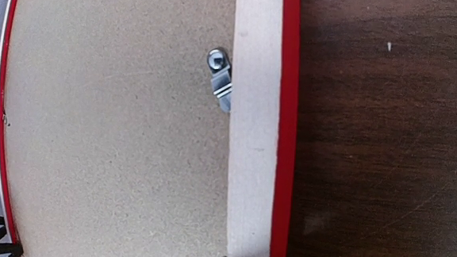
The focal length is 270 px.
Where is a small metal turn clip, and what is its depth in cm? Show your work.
Position in the image: (220, 82)
Edge pixels: (216, 48), (227, 113)
Apparent size = √((227 - 216)² + (113 - 48)²) = 66 px
Real size ≈ 2.4 cm
Distance = focal length · real size / apparent size = 270 · 2.4 / 66 = 9.8 cm
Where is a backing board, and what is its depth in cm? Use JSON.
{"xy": [109, 146], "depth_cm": 12.6}
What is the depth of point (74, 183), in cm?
14.5
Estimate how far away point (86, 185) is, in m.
0.14
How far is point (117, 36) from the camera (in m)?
0.12
